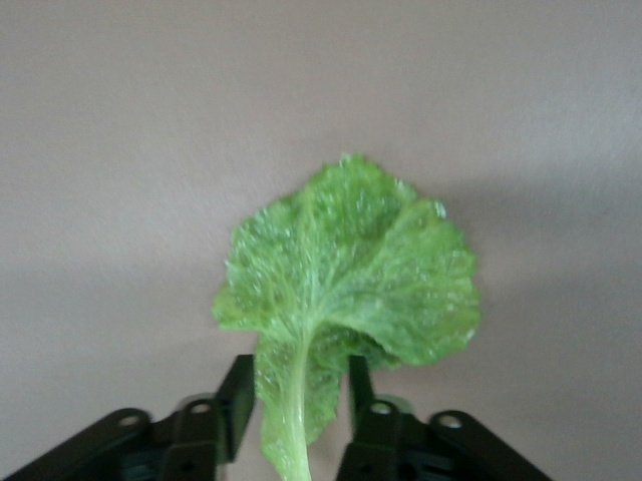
Prompt: Aligning with the lettuce. Lateral correction? Vertical correction? Give it in centimeters.
Response: 2.2 cm right, then 3.8 cm up

Prompt: Would the gripper still be short of the lettuce after advancing 6.3 cm in the direction it points?
Response: No

